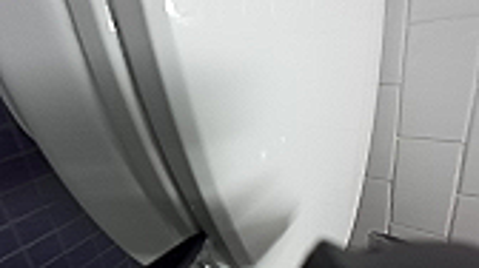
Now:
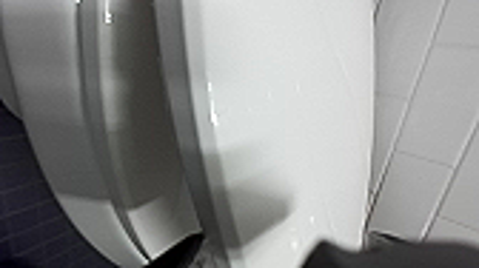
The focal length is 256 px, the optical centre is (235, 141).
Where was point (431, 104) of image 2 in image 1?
out of view
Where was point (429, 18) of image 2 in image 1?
out of view
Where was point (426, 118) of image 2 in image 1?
out of view
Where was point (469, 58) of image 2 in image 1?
out of view
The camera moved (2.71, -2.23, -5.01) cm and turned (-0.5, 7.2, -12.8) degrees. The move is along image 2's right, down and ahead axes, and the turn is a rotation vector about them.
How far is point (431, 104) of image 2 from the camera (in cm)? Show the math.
Same point in image 1: out of view, so can't triangulate
Estimated depth: about 37.8 cm
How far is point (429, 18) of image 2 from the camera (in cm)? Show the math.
Same point in image 1: out of view, so can't triangulate
Estimated depth: about 36.7 cm
